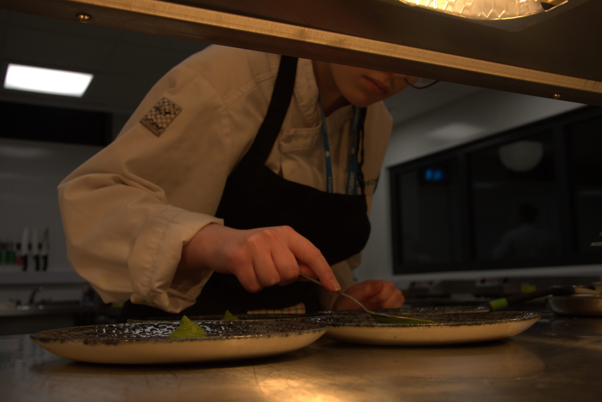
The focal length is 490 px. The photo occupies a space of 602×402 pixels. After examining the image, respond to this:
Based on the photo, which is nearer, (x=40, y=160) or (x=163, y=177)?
(x=163, y=177)

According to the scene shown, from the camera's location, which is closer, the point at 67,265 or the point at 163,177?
the point at 163,177

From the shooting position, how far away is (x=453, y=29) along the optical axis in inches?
23.2

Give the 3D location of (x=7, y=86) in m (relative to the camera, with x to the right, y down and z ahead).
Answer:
(-2.72, -1.06, 4.52)

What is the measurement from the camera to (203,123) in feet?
2.97

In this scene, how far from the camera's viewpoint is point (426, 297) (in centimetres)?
432

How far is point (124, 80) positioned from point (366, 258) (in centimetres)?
354

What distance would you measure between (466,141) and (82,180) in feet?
15.0

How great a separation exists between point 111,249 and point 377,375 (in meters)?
0.52

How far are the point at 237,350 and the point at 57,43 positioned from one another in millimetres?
3994

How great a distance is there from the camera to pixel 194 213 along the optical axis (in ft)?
2.34

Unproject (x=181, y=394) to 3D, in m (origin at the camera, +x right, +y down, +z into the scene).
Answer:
(-0.08, 0.14, 0.34)

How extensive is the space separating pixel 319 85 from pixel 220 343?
847 mm

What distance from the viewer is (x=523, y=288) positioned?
10.9ft

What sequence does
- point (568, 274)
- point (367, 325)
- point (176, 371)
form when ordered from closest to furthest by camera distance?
point (176, 371) < point (367, 325) < point (568, 274)

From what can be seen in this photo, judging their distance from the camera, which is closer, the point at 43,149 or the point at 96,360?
the point at 96,360

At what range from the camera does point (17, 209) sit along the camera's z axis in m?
5.10

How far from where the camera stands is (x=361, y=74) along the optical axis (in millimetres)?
1018

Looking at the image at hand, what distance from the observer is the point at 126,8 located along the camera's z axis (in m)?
0.48

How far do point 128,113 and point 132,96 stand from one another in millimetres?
507

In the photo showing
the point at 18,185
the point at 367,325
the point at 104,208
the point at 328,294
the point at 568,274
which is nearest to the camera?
the point at 367,325

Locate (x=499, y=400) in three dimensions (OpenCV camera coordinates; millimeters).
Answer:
(130, 130, 319)

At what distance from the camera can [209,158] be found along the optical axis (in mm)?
924
